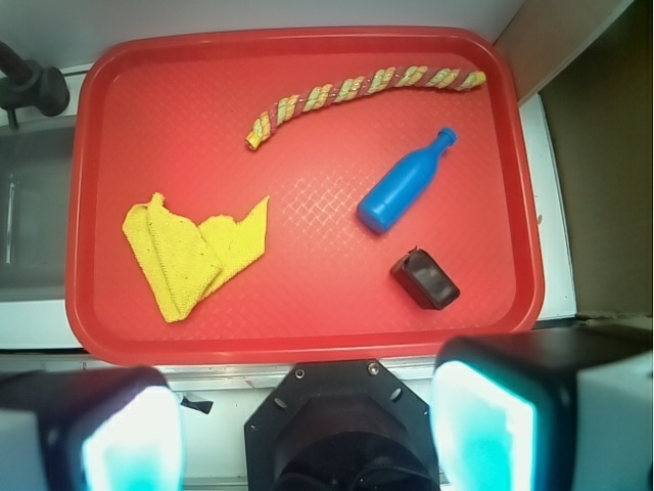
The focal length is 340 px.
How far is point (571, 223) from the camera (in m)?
0.304
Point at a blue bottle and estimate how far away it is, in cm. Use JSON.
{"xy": [404, 184], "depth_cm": 27.6}
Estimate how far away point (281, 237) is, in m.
0.295
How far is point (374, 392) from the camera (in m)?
0.256
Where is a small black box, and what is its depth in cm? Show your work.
Pixel: (426, 279)
Edges: (404, 257), (446, 305)
Size in pixels = √((446 - 404)² + (305 - 257)²) = 64 px
Physical size ≈ 4.9 cm
Depth = focal length × physical size / size in pixels = 340 × 4.9 / 64 = 26.0 cm
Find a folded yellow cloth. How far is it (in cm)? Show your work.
Pixel: (195, 251)
Edges: (141, 269), (266, 211)
Size in pixels = √((266 - 141)² + (269 - 211)²) = 138 px
Physical size ≈ 11.9 cm
Depth = focal length × physical size / size in pixels = 340 × 11.9 / 138 = 29.3 cm
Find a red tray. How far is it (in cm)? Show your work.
Pixel: (308, 343)
Edges: (70, 201), (530, 190)
Size in pixels = √((530 - 70)² + (201 - 190)²) = 460 px
Physical size ≈ 40.8 cm
Depth = focal length × physical size / size in pixels = 340 × 40.8 / 460 = 30.2 cm
